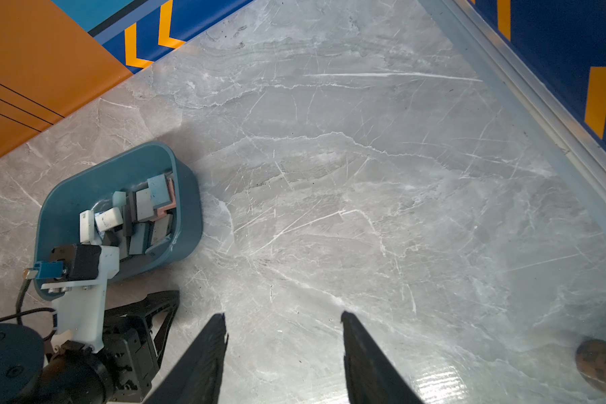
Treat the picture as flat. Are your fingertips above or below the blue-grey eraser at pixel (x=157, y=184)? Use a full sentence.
In the picture, the fingertips are below the blue-grey eraser at pixel (x=157, y=184).
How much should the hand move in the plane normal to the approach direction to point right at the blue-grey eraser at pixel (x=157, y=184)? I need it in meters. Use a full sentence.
In the gripper's frame, pointing the fingers straight at the blue-grey eraser at pixel (x=157, y=184) calls for a shift of 0.189 meters left and 0.045 meters down.
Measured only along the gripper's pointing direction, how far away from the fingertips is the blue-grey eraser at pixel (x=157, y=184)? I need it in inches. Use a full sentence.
In the gripper's forward direction, the gap from the tips to the blue-grey eraser at pixel (x=157, y=184) measures 9.6 inches.
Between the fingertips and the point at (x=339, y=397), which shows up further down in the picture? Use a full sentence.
In the picture, the point at (x=339, y=397) appears further down.
